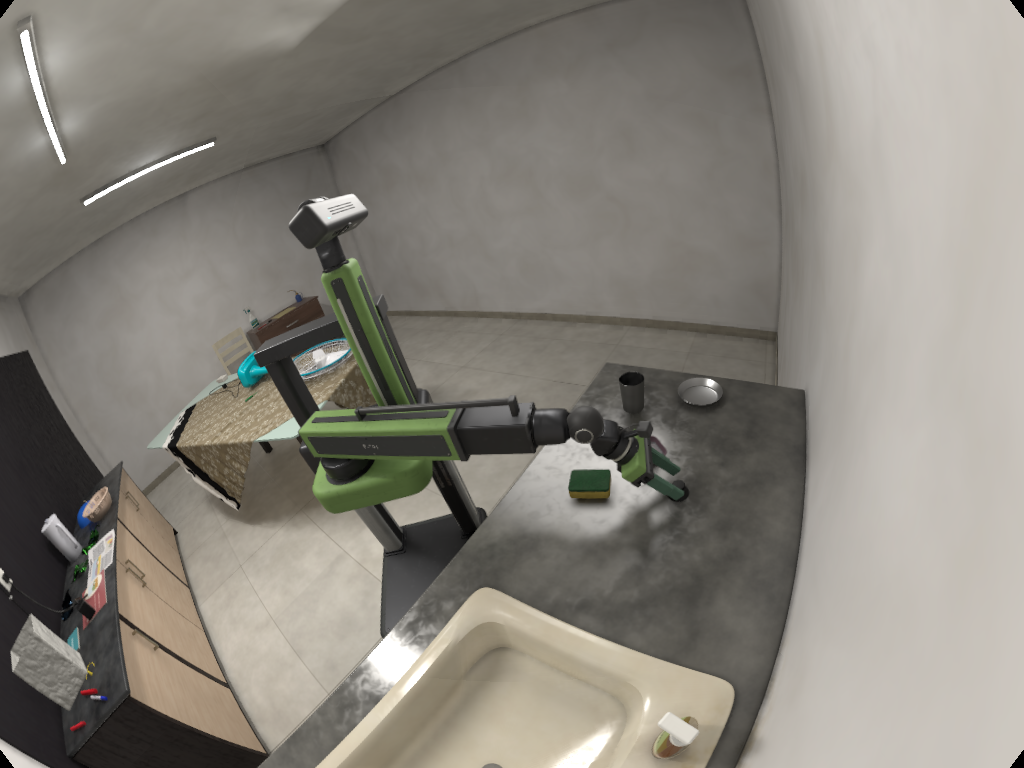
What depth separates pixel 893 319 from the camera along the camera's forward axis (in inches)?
10.77

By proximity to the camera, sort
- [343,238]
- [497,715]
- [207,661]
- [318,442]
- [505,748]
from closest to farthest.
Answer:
[505,748] < [497,715] < [318,442] < [207,661] < [343,238]

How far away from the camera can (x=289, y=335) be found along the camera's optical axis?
973 millimetres

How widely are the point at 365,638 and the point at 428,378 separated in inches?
89.71

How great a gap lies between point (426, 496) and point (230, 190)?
13.681ft

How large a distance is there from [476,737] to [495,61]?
383.1 centimetres

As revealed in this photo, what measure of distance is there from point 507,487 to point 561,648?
1459 mm

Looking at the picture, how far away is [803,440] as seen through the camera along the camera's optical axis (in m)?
0.76

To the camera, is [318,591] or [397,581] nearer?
[397,581]

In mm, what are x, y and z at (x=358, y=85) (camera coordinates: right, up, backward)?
(-1330, 2587, -2379)

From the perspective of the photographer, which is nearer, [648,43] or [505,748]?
[505,748]

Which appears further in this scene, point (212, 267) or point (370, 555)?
point (212, 267)

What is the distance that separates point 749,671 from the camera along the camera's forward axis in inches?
16.02

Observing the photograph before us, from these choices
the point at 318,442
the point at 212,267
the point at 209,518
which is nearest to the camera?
the point at 318,442

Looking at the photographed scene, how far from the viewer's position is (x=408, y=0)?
125.3 cm

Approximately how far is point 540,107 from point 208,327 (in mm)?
4080

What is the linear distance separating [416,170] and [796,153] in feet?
11.68

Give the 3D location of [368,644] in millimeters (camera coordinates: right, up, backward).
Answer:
(-639, -1160, -1328)

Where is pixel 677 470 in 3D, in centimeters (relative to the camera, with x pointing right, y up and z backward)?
(36.9, -19.3, -77.5)

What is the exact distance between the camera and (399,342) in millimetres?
4234

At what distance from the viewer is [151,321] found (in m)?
2.72

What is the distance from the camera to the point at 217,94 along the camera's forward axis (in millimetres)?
1333

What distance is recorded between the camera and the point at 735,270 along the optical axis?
2390mm
